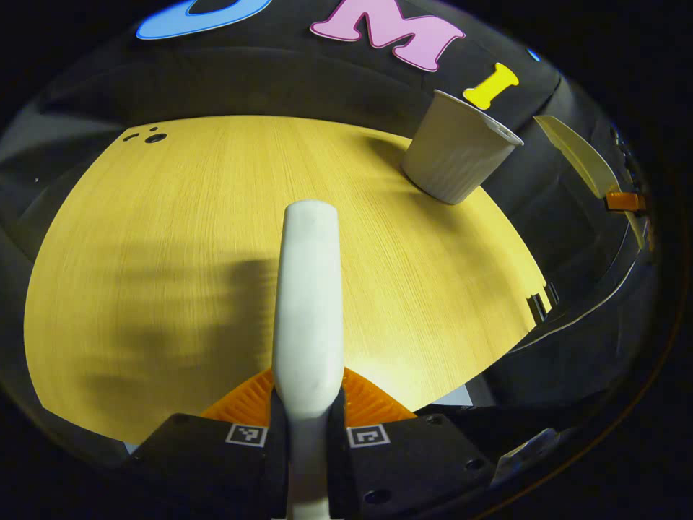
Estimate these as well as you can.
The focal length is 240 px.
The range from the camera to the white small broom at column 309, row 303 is 11.5 centimeters.
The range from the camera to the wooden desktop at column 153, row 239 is 21.5 centimeters.
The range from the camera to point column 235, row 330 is 19.8 centimeters.
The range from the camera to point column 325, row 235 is 14.1 centimeters.
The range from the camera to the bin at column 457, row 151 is 35.1 centimeters.
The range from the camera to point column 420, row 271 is 32.6 centimeters.
